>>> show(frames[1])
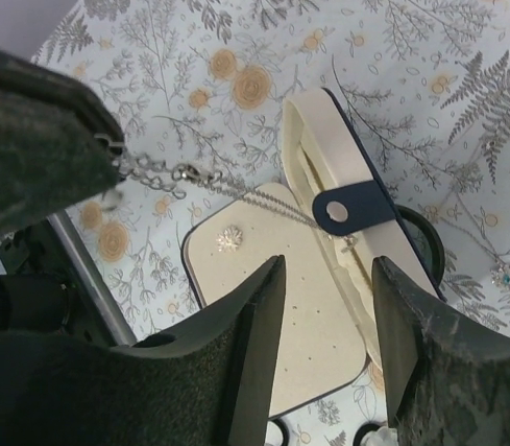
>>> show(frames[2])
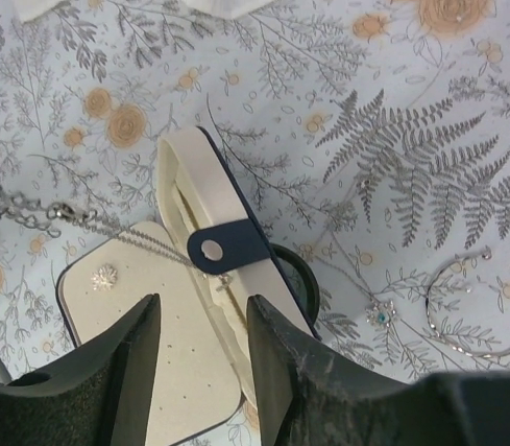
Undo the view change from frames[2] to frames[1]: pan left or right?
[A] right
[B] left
A

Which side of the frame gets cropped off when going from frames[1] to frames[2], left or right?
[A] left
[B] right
A

